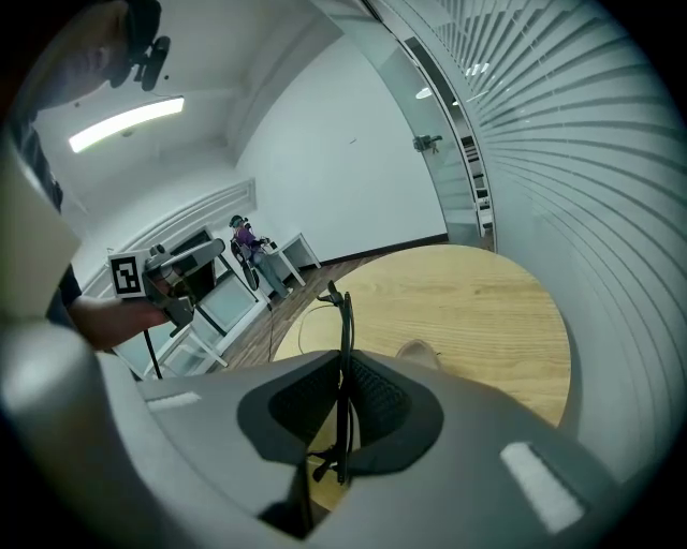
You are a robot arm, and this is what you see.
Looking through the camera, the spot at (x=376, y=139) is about 54.7in away.
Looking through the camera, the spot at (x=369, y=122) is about 51.1in away.
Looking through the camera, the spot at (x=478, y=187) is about 52.7in away.
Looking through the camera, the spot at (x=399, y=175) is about 60.2in away.
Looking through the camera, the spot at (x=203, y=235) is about 91.0in away.
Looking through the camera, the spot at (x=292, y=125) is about 63.9in away.
